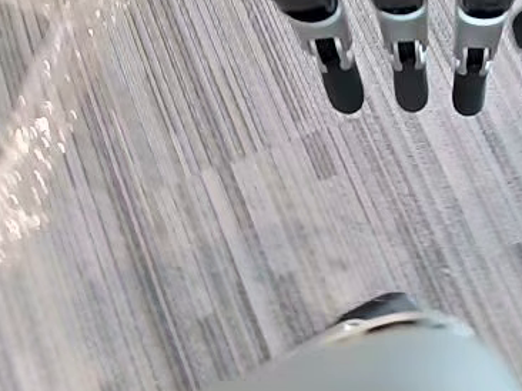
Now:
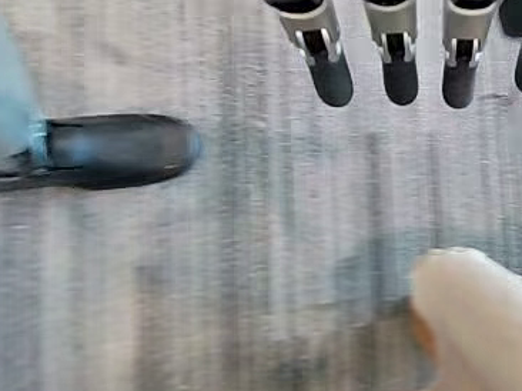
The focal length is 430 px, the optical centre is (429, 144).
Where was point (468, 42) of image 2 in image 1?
on the gripper
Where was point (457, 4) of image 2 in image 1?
on the gripper
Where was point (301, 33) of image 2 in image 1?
on the gripper
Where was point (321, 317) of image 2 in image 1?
out of view
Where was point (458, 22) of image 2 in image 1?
on the gripper
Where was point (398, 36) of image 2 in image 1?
on the gripper
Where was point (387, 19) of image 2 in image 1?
on the gripper
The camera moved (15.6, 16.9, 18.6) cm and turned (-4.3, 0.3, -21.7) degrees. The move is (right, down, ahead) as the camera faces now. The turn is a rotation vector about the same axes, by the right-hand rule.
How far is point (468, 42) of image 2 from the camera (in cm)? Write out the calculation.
Match in image 1: it moves with the camera, so can't triangulate
Depth by eye ≈ 14.9 cm
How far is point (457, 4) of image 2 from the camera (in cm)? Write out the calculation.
Match in image 1: it moves with the camera, so can't triangulate
Depth by eye ≈ 12.5 cm
